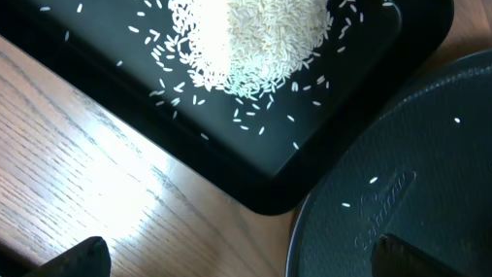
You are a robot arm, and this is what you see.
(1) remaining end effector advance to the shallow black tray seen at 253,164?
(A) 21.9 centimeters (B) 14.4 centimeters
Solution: (B) 14.4 centimeters
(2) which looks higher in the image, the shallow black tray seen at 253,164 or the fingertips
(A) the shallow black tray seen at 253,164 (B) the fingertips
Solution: (A) the shallow black tray seen at 253,164
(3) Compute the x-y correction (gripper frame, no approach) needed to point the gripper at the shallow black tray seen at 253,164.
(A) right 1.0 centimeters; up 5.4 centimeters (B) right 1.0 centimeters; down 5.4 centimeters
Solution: (B) right 1.0 centimeters; down 5.4 centimeters
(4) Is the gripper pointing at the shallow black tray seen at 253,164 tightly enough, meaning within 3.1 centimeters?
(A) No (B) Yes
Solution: (A) No
